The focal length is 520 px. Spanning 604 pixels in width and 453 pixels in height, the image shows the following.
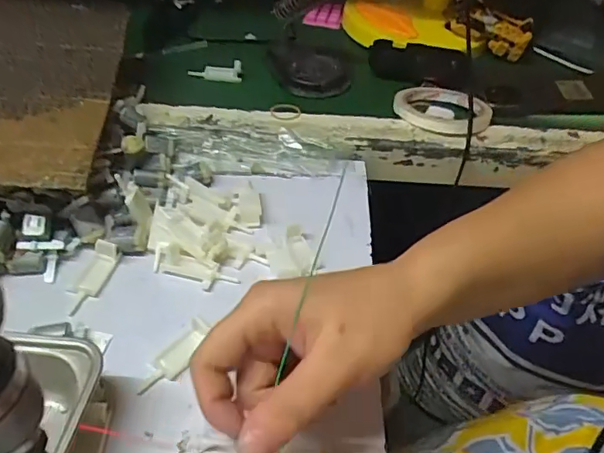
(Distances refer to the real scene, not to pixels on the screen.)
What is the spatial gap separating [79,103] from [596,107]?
52.5 cm

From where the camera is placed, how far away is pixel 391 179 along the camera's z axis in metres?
0.524

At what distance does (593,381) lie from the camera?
2.329 feet

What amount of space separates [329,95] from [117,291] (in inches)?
12.52

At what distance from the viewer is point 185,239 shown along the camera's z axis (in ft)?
1.289

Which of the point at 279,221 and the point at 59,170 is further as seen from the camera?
the point at 279,221

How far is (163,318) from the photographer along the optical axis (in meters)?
0.368

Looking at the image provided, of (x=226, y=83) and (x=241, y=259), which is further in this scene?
(x=226, y=83)

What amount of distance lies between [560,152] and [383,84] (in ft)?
0.684

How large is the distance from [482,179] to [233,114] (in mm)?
258

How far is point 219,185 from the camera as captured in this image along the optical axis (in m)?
0.465

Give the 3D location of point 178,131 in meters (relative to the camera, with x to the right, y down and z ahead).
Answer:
(-0.118, -0.090, 0.492)

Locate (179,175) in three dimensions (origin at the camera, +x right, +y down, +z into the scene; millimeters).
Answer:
(-104, -43, 437)

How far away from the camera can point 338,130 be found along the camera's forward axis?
0.502 metres

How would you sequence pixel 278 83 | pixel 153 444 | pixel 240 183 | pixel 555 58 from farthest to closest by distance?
pixel 555 58 > pixel 278 83 > pixel 240 183 > pixel 153 444

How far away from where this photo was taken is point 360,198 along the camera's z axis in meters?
0.460

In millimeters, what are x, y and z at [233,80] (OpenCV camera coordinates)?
(-77, -165, 582)

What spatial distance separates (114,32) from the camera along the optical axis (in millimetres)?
492

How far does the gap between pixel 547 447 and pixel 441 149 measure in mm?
269

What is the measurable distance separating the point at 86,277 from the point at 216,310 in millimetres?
102

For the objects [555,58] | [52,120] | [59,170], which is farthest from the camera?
[555,58]

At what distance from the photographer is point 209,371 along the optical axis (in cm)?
24.3
